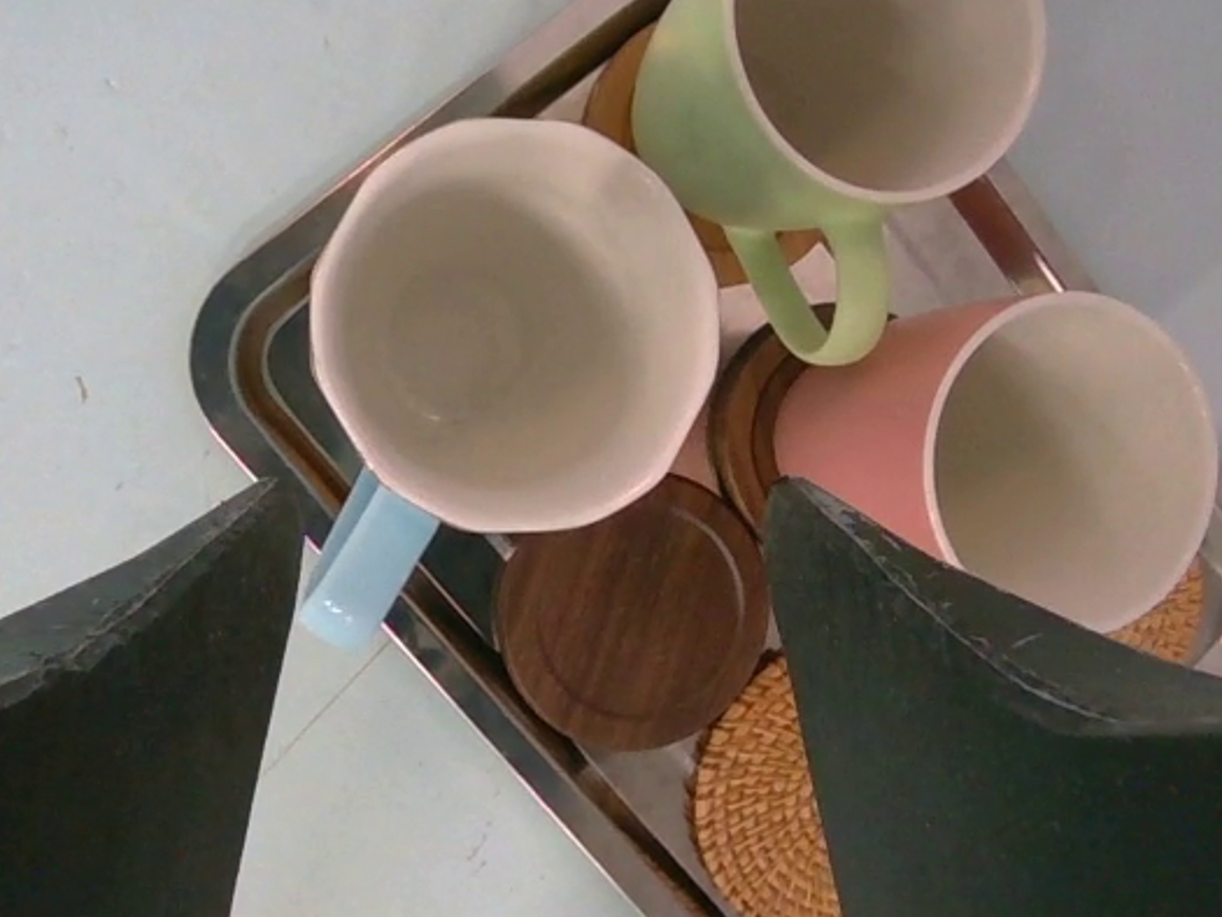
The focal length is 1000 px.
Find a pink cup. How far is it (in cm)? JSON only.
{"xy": [1016, 438], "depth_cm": 28.7}
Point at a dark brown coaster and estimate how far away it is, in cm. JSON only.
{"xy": [631, 594], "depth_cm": 31.9}
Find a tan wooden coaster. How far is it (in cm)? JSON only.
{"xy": [755, 820], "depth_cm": 32.9}
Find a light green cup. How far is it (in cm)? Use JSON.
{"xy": [836, 82], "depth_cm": 28.4}
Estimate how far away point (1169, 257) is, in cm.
37.1
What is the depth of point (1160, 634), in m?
0.361
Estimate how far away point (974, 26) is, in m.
0.246
